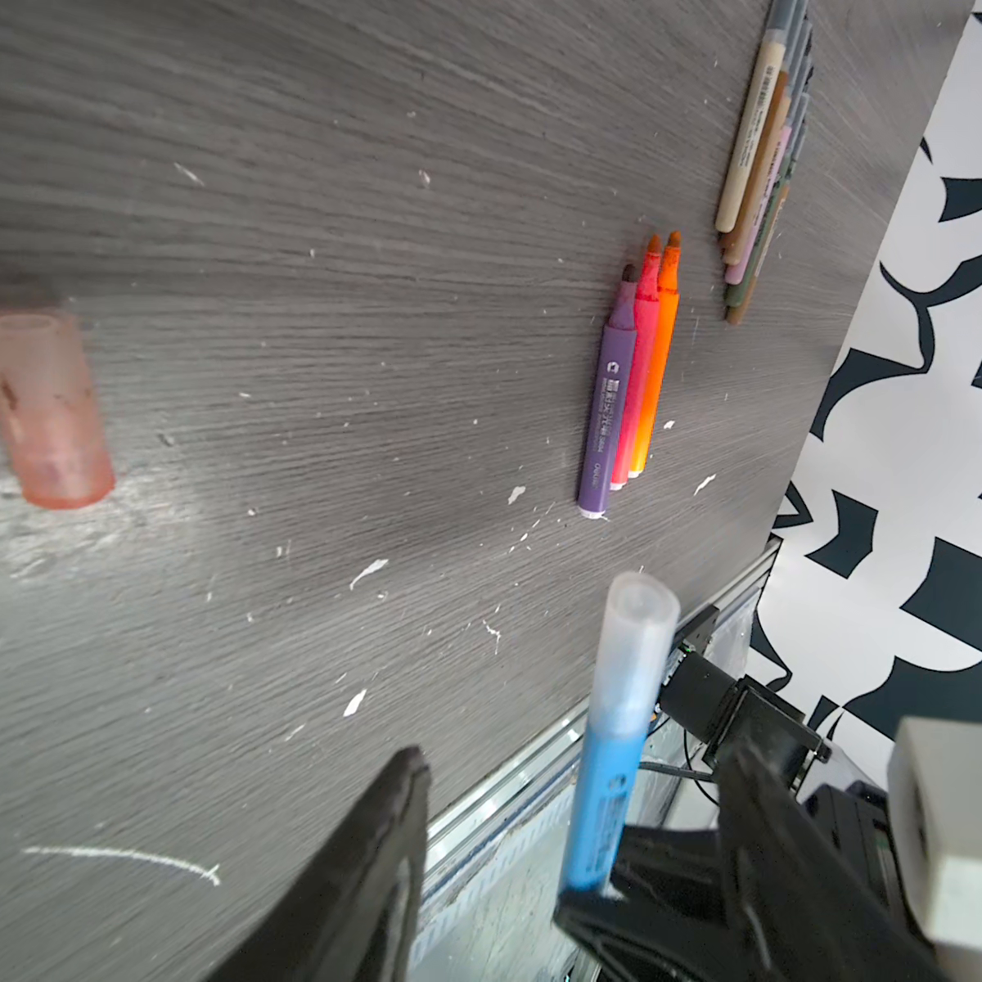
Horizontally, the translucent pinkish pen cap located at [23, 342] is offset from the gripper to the left.
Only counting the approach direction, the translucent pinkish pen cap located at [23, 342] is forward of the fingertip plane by 3.6cm.
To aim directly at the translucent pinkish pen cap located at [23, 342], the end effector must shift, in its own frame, up.
